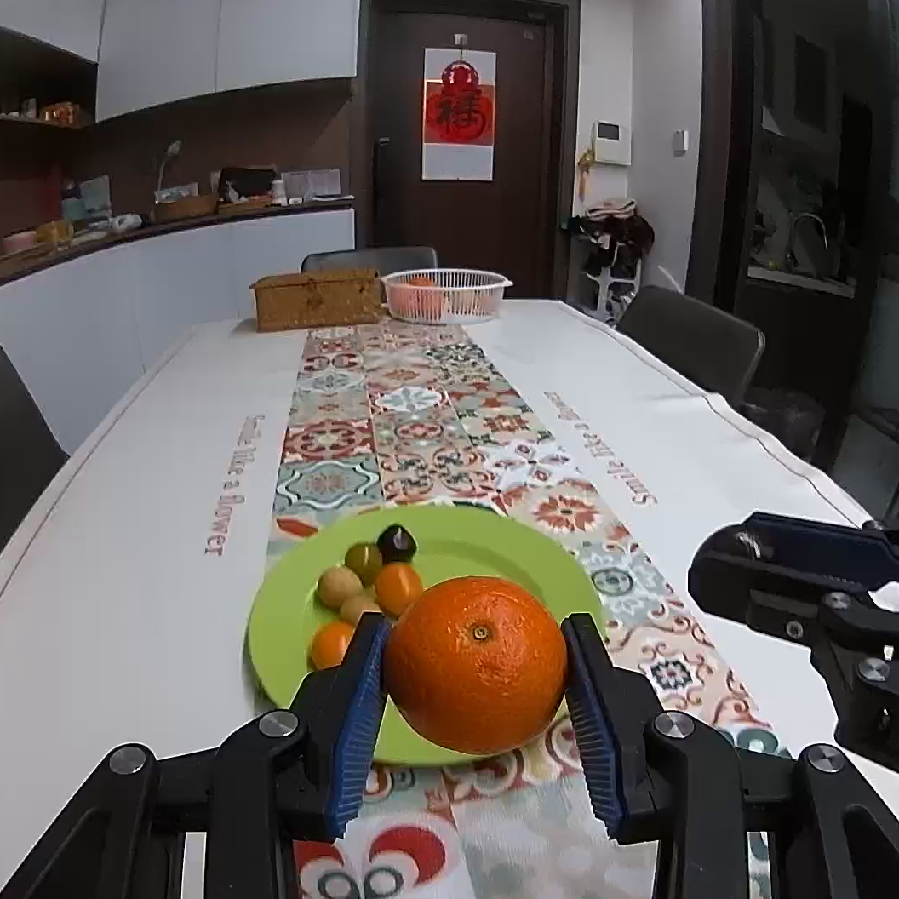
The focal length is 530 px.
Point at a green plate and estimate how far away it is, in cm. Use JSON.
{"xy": [460, 539], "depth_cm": 37.9}
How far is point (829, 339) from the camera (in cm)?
206.6
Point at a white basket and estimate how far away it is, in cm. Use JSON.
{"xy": [460, 293], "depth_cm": 92.5}
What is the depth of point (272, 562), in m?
0.370
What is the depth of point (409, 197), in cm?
205.3
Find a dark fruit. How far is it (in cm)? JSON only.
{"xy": [397, 546], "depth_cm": 35.1}
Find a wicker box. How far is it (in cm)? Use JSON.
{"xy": [332, 297], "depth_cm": 92.9}
